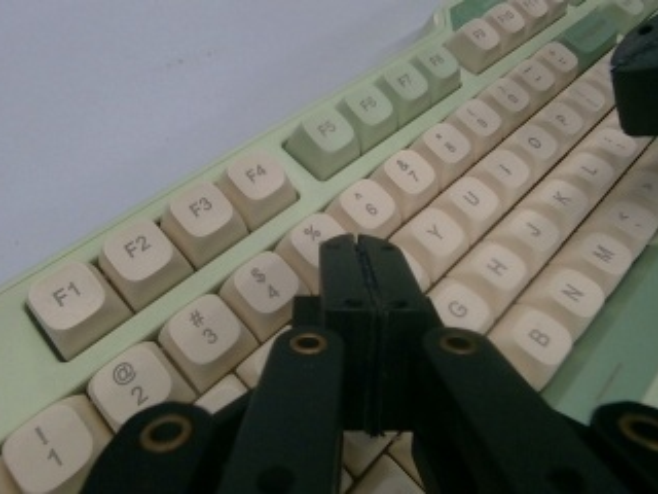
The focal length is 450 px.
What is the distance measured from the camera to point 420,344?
0.069 metres

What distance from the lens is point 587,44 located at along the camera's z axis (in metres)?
0.188

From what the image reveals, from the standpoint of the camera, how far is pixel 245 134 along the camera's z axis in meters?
0.188

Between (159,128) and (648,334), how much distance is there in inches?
7.27

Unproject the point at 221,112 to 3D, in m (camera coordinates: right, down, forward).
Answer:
(-0.048, -0.059, 0.194)

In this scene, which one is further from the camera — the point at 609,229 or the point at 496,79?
the point at 496,79

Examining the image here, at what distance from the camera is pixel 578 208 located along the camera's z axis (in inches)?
5.61

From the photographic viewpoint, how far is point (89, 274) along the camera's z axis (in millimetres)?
103

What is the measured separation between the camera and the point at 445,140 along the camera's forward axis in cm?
14.7

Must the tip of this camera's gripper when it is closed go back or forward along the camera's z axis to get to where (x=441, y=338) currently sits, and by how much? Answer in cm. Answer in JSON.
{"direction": "back", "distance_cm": 4.5}

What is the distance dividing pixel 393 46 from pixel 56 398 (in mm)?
216

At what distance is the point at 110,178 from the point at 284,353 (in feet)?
0.444

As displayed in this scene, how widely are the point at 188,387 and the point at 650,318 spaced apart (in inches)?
4.84

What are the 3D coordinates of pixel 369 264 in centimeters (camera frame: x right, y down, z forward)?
(0.8, 0.3, 8.7)

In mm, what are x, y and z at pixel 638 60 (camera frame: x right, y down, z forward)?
(72, -44, 107)

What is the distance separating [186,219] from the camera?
0.115 meters

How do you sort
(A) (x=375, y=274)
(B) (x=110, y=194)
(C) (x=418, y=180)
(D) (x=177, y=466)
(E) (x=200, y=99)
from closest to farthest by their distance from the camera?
(D) (x=177, y=466) < (A) (x=375, y=274) < (C) (x=418, y=180) < (B) (x=110, y=194) < (E) (x=200, y=99)

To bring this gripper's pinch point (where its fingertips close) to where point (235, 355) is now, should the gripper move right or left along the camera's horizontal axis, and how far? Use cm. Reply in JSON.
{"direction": "left", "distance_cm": 2.6}

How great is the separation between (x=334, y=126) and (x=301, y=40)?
11.4cm

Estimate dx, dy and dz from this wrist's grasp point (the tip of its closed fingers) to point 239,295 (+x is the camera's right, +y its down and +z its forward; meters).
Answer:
(-0.026, 0.004, -0.005)

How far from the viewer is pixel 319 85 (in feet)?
0.690

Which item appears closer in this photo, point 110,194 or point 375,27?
point 110,194

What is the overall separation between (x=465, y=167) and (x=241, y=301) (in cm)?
8.6

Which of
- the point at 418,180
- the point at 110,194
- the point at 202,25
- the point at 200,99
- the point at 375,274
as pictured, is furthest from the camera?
the point at 202,25

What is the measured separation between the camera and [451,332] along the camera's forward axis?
0.232 ft

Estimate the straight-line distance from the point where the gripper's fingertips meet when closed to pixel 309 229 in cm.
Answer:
1.7

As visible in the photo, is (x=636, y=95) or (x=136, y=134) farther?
(x=136, y=134)
